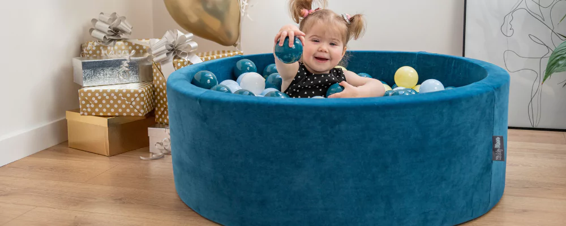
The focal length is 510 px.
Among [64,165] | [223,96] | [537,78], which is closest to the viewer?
[223,96]

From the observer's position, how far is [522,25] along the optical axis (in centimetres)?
260

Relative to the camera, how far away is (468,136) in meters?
1.44

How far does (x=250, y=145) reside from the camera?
4.58ft

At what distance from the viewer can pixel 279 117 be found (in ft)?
4.40

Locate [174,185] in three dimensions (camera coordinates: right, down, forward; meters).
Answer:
(-0.40, 0.27, 1.90)

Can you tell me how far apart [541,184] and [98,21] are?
6.86 ft

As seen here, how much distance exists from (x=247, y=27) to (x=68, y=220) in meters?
1.85

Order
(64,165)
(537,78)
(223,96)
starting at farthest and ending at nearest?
1. (537,78)
2. (64,165)
3. (223,96)

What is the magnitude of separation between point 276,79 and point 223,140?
32.9 inches

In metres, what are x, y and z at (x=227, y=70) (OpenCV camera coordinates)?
(-0.26, -0.20, 2.38)

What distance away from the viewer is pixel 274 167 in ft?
4.56

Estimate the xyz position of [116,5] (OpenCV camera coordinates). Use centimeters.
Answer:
(-95, -61, 293)

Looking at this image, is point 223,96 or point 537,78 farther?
point 537,78

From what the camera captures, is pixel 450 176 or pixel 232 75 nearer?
pixel 450 176

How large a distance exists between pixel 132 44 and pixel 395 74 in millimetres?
1308

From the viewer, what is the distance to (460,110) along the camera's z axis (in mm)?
1392

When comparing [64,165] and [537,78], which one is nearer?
[64,165]

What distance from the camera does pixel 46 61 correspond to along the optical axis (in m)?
2.39

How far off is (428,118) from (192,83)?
943 mm

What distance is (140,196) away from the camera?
1790 mm

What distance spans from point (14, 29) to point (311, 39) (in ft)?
4.21

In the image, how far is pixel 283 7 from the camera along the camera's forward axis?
3070 mm
